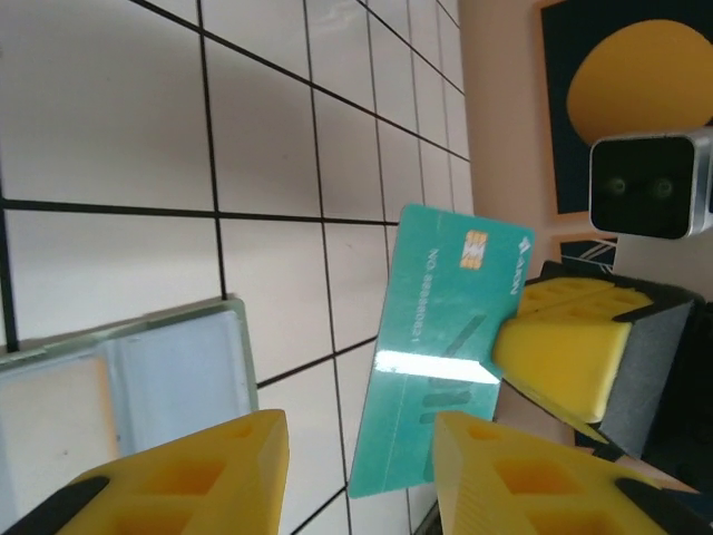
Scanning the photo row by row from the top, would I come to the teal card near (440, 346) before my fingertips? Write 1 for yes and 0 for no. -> 1.
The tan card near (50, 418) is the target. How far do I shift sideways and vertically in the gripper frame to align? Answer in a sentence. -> The alignment correction needed for the tan card near (50, 418) in the gripper's frame is 11.4 cm left and 4.8 cm down.
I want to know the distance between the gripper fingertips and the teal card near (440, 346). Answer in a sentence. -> The teal card near (440, 346) sits 4.6 cm from the gripper's fingertips.
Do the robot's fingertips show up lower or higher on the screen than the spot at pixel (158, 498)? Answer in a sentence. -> In the picture, the robot's fingertips appear higher than the spot at pixel (158, 498).
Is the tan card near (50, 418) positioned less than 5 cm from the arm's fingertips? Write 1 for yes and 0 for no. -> 0
